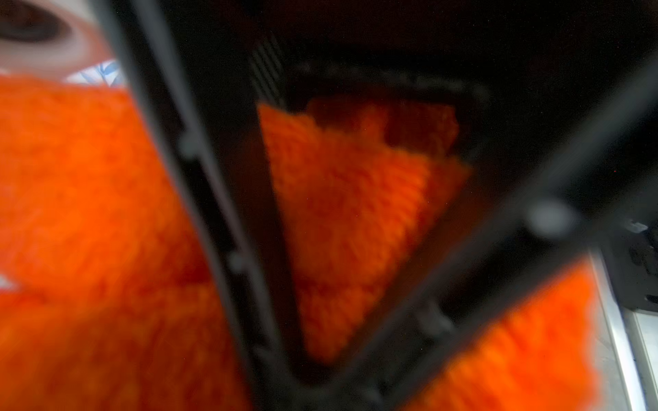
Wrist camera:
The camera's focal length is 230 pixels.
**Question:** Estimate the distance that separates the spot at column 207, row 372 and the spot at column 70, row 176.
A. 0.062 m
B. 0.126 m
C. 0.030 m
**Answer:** A.

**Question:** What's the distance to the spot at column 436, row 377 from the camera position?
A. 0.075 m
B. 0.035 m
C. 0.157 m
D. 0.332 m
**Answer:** A.

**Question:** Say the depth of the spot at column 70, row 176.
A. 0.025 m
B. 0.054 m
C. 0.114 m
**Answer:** B.

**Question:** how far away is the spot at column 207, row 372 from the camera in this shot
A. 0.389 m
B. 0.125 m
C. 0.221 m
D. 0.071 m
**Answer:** D.

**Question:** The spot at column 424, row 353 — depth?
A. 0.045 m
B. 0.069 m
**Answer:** B.

